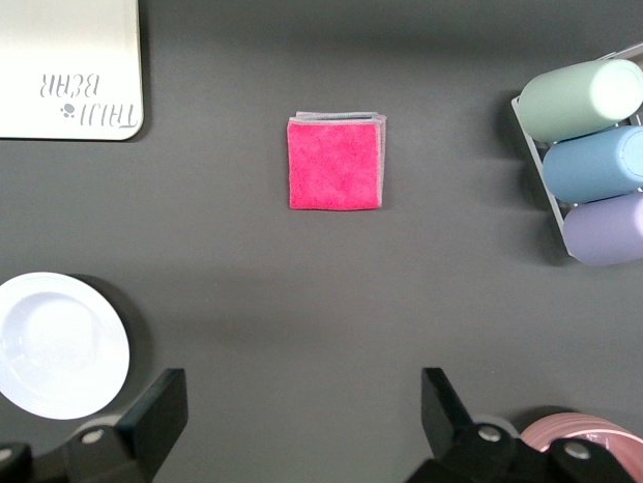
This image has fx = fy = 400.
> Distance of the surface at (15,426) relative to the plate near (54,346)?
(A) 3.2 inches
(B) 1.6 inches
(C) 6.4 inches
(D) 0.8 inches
(C)
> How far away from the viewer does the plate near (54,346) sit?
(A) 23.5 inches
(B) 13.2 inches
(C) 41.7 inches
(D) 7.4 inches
(A)
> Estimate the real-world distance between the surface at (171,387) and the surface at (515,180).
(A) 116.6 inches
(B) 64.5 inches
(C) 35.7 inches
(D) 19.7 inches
(D)
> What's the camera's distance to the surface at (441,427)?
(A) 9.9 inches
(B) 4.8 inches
(B)
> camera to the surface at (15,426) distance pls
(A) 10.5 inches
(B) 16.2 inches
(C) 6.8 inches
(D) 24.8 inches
(D)
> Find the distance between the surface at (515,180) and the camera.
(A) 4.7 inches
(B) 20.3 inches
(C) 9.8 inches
(B)
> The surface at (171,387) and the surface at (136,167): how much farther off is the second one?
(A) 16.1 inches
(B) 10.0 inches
(A)
